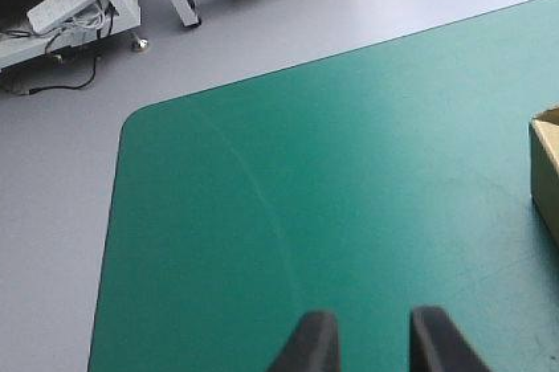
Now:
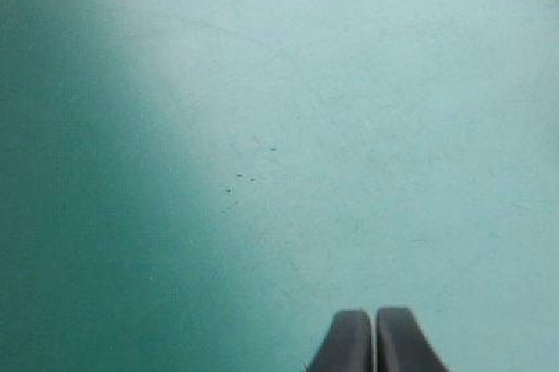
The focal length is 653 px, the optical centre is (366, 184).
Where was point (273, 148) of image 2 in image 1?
[547, 364]
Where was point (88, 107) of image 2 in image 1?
[387, 266]
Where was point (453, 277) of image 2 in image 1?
out of view
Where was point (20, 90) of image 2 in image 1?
[333, 230]
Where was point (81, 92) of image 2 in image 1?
[382, 246]
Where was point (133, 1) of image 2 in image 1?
[428, 146]
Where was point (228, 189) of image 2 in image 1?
out of view
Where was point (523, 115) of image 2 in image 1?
out of view
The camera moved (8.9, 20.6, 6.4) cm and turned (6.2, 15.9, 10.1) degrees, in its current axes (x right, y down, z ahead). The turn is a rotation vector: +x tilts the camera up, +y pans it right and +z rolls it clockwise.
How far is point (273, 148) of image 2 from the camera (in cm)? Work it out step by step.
Same point in image 1: (547, 364)
Lens distortion: small
Without the rotation = (547, 364) rotated by (-6.2, -15.9, -10.1) degrees = (399, 414)
Parallax in y = 414 - 148 = 266 px
Pixels from centre = 414 - 184 = 230 px
Depth = (focal length * move down - pixels from centre * move ahead) / parallax = (653 * 20.6 - 230 * 6.4) / 266 = (13451.8 - 1472) / 266 = 11979.8 / 266 = 45.0 cm
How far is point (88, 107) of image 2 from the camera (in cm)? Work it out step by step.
Same point in image 1: (387, 266)
Lens distortion: small
Without the rotation = (387, 266) rotated by (-6.2, -15.9, -10.1) degrees = (223, 354)
Parallax in y = 354 - 107 = 247 px
Pixels from centre = 354 - 184 = 170 px
Depth = (focal length * move down - pixels from centre * move ahead) / parallax = (653 * 20.6 - 170 * 6.4) / 247 = (13451.8 - 1088) / 247 = 12363.8 / 247 = 50.1 cm
